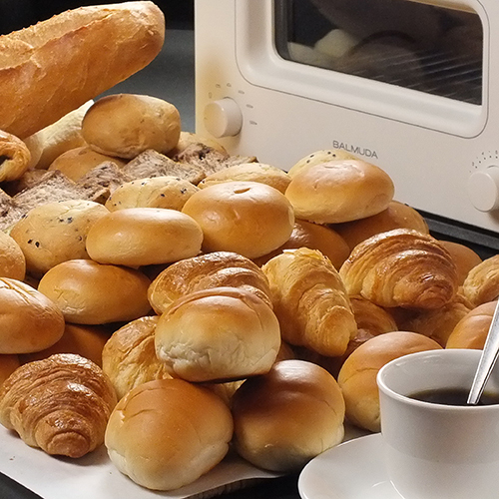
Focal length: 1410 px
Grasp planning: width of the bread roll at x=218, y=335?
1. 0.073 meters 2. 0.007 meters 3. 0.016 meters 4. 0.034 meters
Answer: 1.
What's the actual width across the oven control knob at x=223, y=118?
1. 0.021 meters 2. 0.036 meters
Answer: 2.
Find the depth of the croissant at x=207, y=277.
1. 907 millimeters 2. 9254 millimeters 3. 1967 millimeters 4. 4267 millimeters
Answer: 1.
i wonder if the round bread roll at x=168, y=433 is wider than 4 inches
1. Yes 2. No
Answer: 2.
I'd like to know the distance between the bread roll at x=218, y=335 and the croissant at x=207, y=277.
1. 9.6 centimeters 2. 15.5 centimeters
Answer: 1.
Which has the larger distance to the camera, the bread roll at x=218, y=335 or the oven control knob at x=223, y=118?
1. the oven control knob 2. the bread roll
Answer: 1.
